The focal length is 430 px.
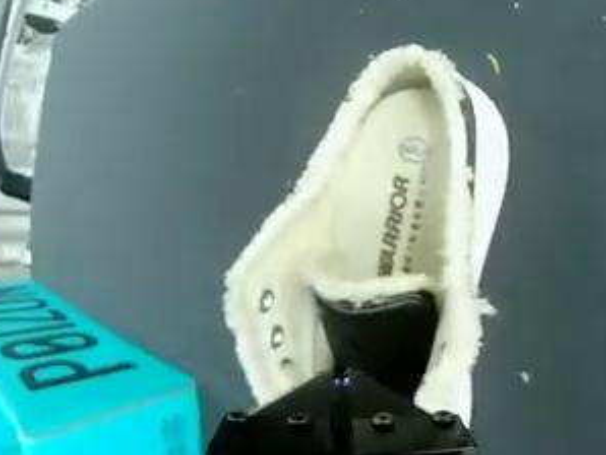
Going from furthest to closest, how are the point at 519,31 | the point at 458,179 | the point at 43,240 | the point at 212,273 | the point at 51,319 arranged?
the point at 43,240 > the point at 51,319 > the point at 212,273 > the point at 519,31 > the point at 458,179

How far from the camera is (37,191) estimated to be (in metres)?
0.540

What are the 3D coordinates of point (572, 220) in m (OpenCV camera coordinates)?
(0.129, -0.003, 0.178)

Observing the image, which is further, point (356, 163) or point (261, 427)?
point (356, 163)

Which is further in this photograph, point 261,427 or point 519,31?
point 519,31

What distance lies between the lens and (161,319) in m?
0.353

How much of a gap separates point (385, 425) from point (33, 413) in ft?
0.852

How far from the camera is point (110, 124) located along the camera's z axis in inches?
16.06

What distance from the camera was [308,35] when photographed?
26.6 centimetres

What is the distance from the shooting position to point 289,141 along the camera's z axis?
0.895 feet

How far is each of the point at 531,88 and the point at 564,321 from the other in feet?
0.391

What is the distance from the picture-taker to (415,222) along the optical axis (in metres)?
0.202

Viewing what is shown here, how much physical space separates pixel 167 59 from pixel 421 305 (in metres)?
0.320

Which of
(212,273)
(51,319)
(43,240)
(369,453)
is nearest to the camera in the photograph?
(369,453)

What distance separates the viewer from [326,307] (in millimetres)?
166

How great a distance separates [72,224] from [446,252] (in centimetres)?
45.4

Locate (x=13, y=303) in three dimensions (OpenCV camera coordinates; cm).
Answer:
(-34.9, 9.1, 42.4)

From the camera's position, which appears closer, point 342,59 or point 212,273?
point 342,59

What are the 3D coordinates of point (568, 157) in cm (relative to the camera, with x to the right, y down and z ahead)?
(12.8, -3.4, 17.8)

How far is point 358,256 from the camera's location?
21.4 centimetres

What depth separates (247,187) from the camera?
0.294 metres

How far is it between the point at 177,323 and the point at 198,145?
145 millimetres

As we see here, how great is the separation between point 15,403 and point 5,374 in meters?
0.046
